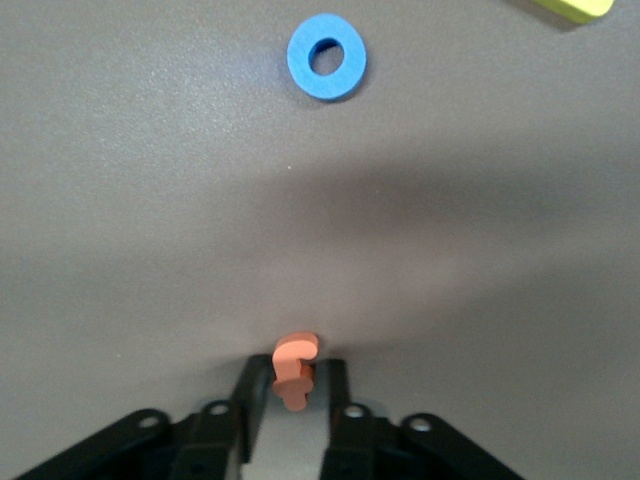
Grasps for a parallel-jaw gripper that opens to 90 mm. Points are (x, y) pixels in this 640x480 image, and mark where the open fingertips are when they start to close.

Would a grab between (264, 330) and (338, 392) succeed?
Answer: Yes

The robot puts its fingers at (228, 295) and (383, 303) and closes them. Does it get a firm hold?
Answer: No

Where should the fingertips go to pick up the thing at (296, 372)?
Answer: [[218, 371], [365, 365]]

